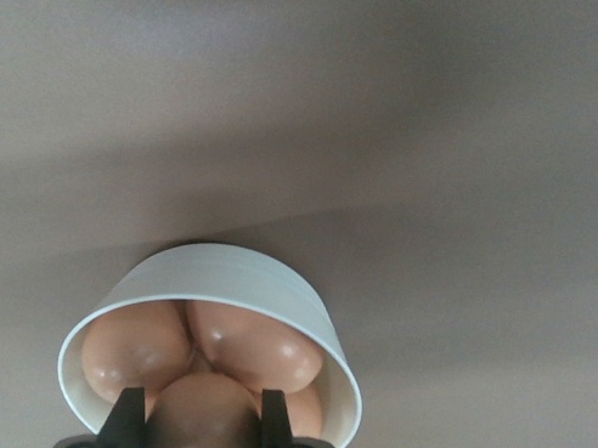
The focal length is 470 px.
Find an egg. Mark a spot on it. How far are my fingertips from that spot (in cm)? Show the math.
Where the fingertips would meet: pixel (205, 418), depth ≈ 16.4 cm
Egg: pixel (248, 345), depth ≈ 16.3 cm
Ahead = object depth − fingertip depth = 16.3 − 16.4 = -0.1 cm
Right of the fingertips ≈ 1.5 cm
Down from the fingertips ≈ -2.6 cm
Total distance = √(ahead² + right² + down²) = √((-0.1)² + 1.5² + (-2.6)²) = 3.0 cm
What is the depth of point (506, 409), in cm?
24.2
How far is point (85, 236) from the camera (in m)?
0.201
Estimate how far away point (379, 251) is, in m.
0.190
